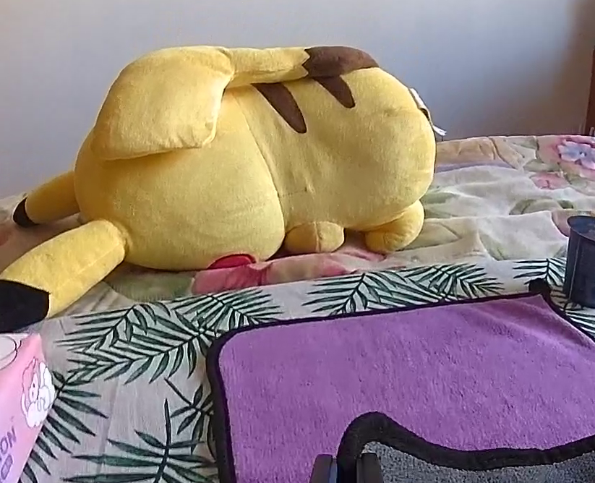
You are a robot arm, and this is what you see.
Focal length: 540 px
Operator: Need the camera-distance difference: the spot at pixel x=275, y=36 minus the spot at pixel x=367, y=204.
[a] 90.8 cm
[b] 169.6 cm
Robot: a
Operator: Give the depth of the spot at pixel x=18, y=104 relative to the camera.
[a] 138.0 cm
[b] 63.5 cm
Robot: a
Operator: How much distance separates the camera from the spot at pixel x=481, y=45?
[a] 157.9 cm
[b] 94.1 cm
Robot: a
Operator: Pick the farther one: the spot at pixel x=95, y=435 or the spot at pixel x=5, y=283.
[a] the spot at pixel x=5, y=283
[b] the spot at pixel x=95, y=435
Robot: a
